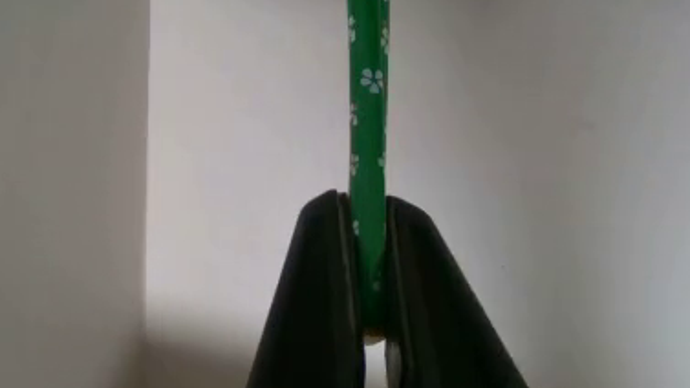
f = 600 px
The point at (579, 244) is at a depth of 9 inches.
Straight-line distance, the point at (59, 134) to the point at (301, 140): 3 inches.
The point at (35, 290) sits 7 inches from the camera.
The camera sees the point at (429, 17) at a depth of 8 inches.
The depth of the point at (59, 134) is 7 inches.
